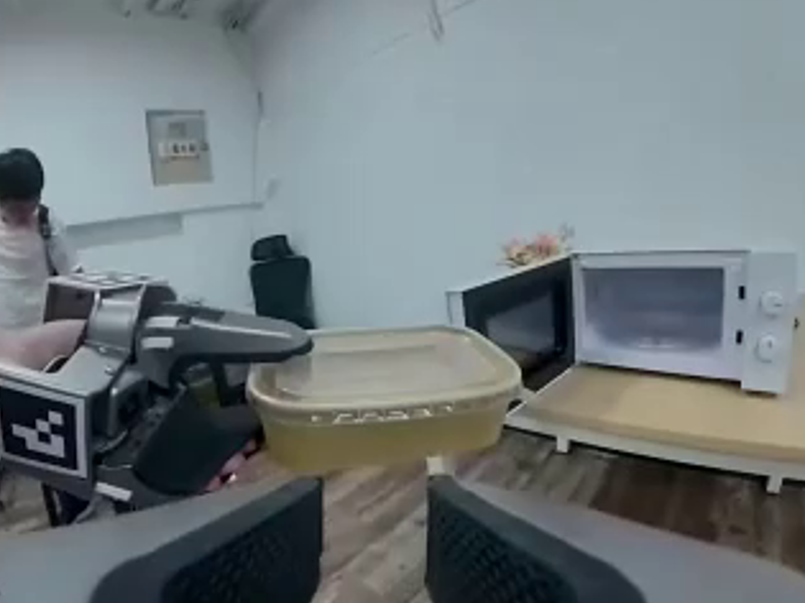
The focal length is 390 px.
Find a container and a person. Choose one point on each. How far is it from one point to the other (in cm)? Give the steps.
Container: pixel (379, 389), depth ≈ 21.9 cm
Person: pixel (16, 231), depth ≈ 101.4 cm
Difference across the image ≈ 121.5 cm
Depth difference = 101.4 - 21.9 = 79.5 cm
Total distance = √(difference across the image² + depth difference²) = √(121.5² + 79.5²) = 145.2 cm
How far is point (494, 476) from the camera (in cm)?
150.0
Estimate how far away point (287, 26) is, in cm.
248.0
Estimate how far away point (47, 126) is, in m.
1.939
